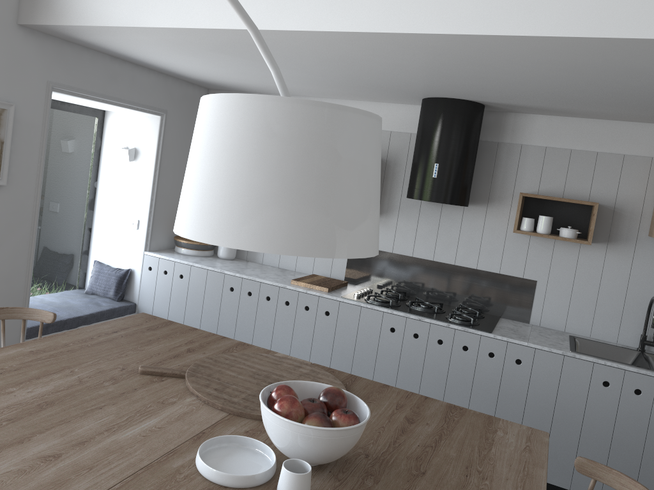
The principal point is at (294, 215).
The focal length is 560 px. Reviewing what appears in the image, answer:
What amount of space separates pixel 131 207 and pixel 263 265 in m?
1.17

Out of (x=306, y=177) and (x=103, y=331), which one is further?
(x=103, y=331)

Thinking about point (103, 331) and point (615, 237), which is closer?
point (103, 331)

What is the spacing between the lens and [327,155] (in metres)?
1.05

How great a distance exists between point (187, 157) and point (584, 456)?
139 inches

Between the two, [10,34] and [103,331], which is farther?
[10,34]

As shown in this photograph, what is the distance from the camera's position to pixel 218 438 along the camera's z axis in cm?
158

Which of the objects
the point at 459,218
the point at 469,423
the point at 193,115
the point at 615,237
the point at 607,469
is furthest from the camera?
the point at 193,115

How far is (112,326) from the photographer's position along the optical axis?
2.52 metres

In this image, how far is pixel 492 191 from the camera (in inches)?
154

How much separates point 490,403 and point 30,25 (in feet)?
11.3

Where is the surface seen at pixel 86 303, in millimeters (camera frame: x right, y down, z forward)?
(-1576, 673, 4283)

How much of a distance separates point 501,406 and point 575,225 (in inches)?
50.1

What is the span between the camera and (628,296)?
140 inches

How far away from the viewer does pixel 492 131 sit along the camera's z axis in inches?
154

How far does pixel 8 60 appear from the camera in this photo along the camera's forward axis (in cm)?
317

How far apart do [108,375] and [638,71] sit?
2387mm

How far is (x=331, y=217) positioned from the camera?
1.05 meters

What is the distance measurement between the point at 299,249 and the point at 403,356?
110 inches

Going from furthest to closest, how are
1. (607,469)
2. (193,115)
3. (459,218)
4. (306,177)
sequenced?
(193,115) > (459,218) > (607,469) > (306,177)

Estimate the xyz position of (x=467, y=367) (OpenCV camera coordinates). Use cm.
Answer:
(106, 93, 343)

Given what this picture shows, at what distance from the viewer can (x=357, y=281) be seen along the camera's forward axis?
14.2 feet

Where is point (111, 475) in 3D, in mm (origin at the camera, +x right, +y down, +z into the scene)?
(-448, 640, 1386)
